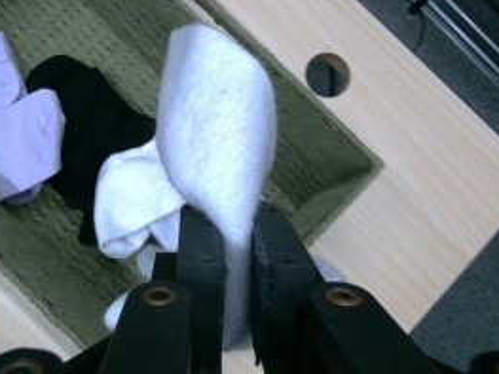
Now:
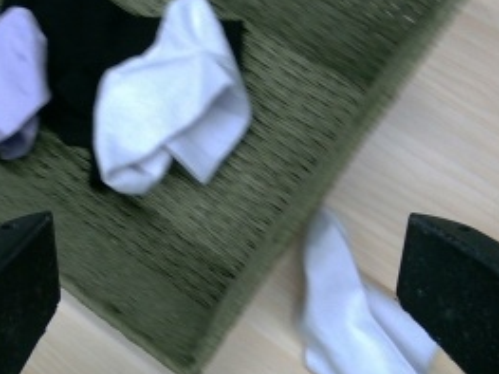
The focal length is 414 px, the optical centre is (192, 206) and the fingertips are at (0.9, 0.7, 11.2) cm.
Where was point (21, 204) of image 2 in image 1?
[17, 242]
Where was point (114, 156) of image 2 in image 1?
[109, 228]
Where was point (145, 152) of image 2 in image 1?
[133, 230]
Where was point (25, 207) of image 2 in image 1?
[20, 245]
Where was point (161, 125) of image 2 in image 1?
[147, 210]
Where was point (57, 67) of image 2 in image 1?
[70, 142]
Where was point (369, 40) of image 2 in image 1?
[306, 170]
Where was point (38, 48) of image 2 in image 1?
[59, 127]
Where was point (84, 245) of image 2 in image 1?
[65, 286]
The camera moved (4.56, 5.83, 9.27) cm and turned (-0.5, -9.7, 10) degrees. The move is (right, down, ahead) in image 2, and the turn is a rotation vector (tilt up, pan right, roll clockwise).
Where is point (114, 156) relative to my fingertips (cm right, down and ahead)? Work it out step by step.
In image 1: (109, 228)
Lens distortion: small
Without the rotation = (109, 228) rotated by (0.5, 9.7, -10) degrees = (184, 232)
Disparity in y = 232 − 156 = 76 px
Pixels from centre = 232 − 206 = 26 px
Depth = (focal length × move down − pixels from centre × move ahead) / disparity = (414 × 5.83 − 26 × 9.27) / 76 = (2413.62 − 241.02) / 76 = 2172.6 / 76 = 28.6 cm
Right of the camera = (x − centre x) × depth / focal length = (114 − 192) × 28.6 / 414 = -5.4 cm
Down from the camera = (y − centre y) × depth / focal length = (156 − 206) × 28.6 / 414 = -3.5 cm
Offset = (right, down, depth) − fingertips = (-5.4, -3.5, 28.6) − (0.9, 0.7, 11.2) = (-6.3, -4.2, 17.4) cm
If I closed now, would that point be between the fingertips? no
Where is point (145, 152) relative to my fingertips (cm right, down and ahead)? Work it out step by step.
In image 1: (133, 230)
Lens distortion: small
Without the rotation = (133, 230) rotated by (0.5, 9.7, -10) degrees = (208, 230)
Disparity in y = 230 − 152 = 78 px
Pixels from centre = 230 − 206 = 24 px
Depth = (focal length × move down − pixels from centre × move ahead) / disparity = (414 × 5.83 − 24 × 9.27) / 78 = (2413.62 − 222.48) / 78 = 2191.14 / 78 = 28.1 cm
Right of the camera = (x − centre x) × depth / focal length = (145 − 192) × 28.1 / 414 = -3.2 cm
Down from the camera = (y − centre y) × depth / focal length = (152 − 206) × 28.1 / 414 = -3.7 cm
Offset = (right, down, depth) − fingertips = (-3.2, -3.7, 28.1) − (0.9, 0.7, 11.2) = (-4.1, -4.4, 16.9) cm
If I closed now, would that point be between the fingertips? no
